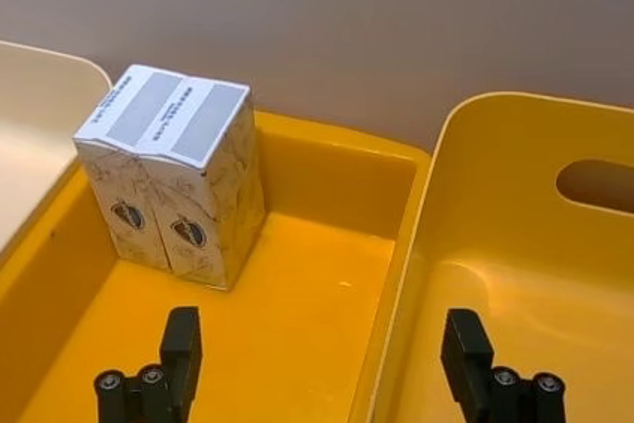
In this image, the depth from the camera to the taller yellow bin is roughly 32.3 cm.
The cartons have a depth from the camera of 26.9 cm.
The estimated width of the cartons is 10.0 cm.
